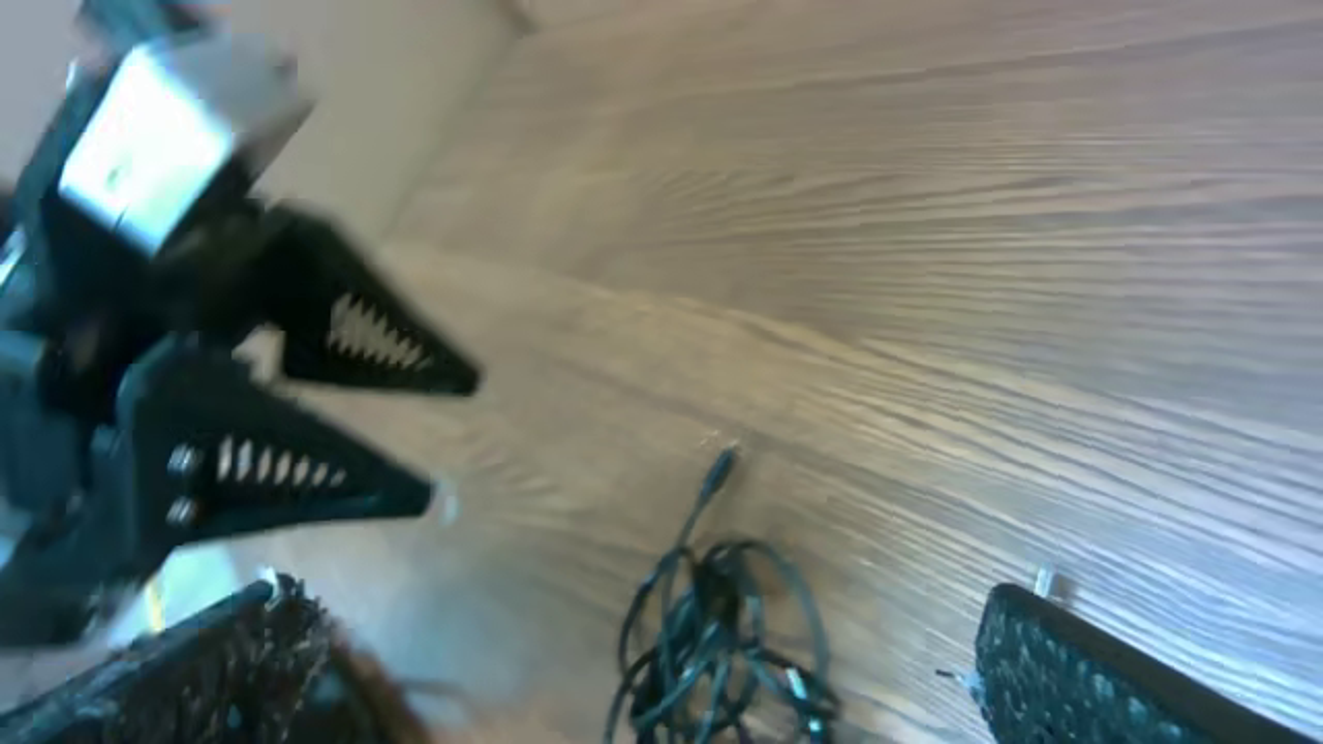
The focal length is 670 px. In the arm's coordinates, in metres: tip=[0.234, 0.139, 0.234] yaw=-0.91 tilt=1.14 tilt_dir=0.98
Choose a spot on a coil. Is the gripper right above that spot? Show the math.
Coil: pixel (714, 641)
Spot straight below the gripper: below the picture
Offset right in the picture ~ -0.127 m
Offset up in the picture ~ 0.058 m
Picture right, in the arm's axes = (cos(yaw), sin(yaw)) = (cos(-0.91), sin(-0.91)) = (0.614, -0.790)
Picture up, in the arm's axes = (-sin(yaw), cos(yaw)) = (0.790, 0.614)
Move = offset right * picture right + offset up * picture up = -0.127 * (0.614, -0.790) + 0.058 * (0.790, 0.614) = (-0.032, 0.136) m
New position = tip + move = (0.234, 0.139) + (-0.032, 0.136) = (0.202, 0.275) m
Distance to move = sqrt((-0.032)**2 + 0.136**2) = 0.140 m
Lined up (within 0.02 m)? 0.140 >= 0.02, so no
